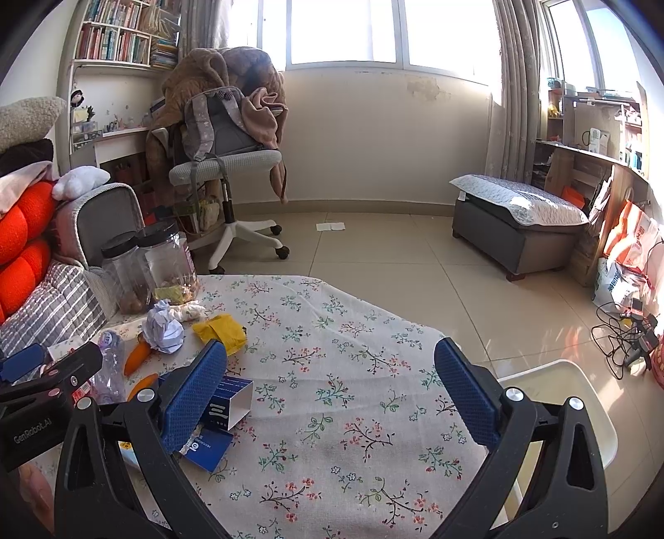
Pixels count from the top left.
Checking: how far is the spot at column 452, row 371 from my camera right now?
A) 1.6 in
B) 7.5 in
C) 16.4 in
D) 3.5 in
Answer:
D
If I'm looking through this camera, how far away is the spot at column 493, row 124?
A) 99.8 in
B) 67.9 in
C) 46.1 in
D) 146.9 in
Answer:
C
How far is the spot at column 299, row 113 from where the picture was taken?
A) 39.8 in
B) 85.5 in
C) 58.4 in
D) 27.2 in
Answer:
C
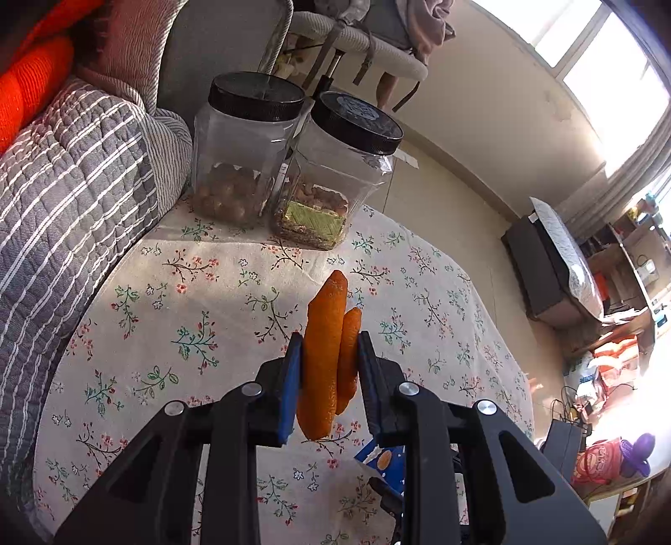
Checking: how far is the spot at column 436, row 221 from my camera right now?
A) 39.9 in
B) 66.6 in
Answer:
A
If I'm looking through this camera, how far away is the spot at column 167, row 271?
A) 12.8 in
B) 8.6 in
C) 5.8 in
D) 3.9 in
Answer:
B
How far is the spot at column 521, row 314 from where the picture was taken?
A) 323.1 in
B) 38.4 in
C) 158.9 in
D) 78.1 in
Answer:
B
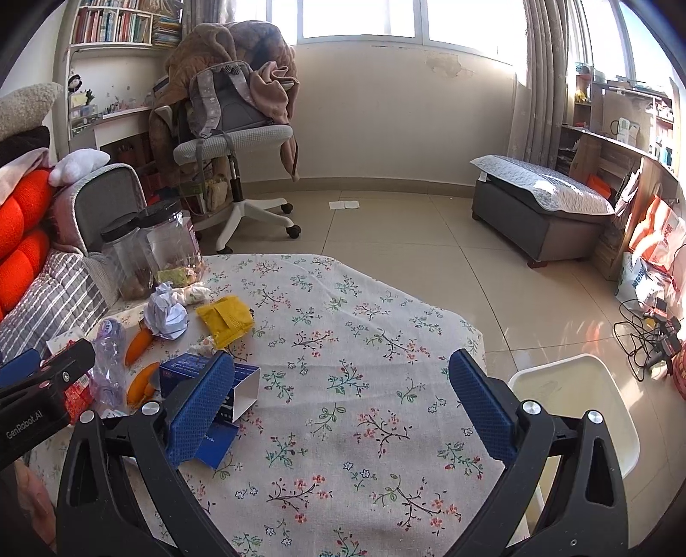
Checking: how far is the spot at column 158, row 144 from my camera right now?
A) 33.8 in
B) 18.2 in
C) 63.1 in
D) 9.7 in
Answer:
A
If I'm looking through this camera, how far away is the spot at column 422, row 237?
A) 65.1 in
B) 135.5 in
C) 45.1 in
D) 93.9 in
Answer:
C
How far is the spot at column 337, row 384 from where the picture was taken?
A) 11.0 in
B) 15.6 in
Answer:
A
